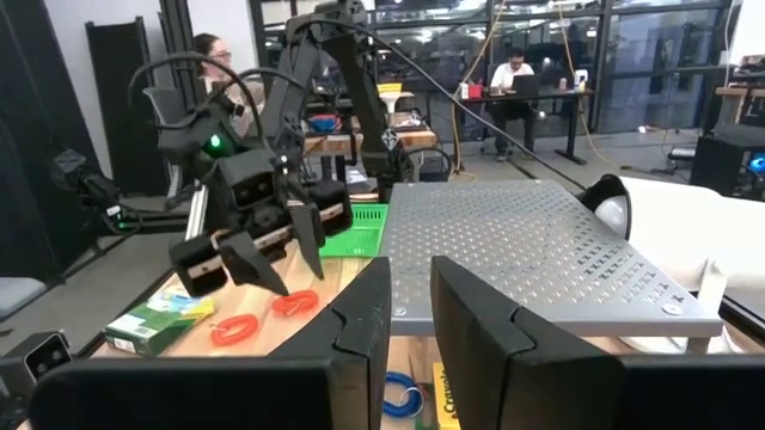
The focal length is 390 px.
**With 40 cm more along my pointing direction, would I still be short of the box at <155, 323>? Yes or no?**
no

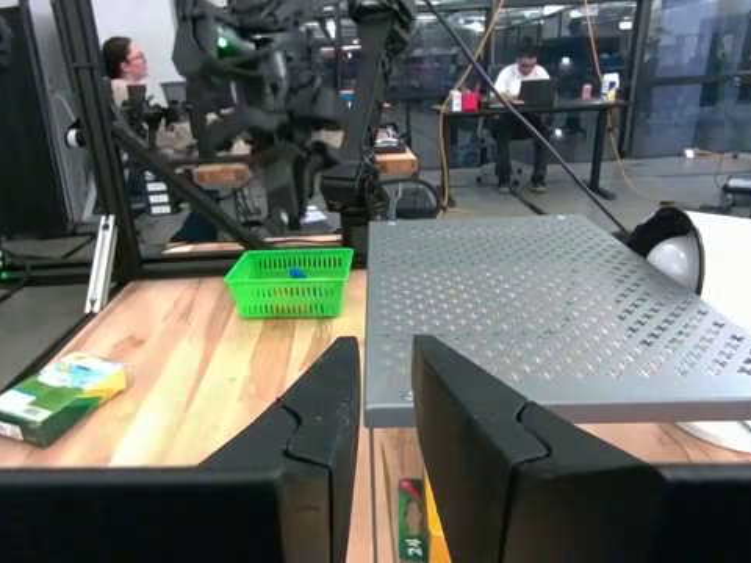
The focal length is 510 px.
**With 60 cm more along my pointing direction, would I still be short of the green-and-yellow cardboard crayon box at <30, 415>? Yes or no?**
no

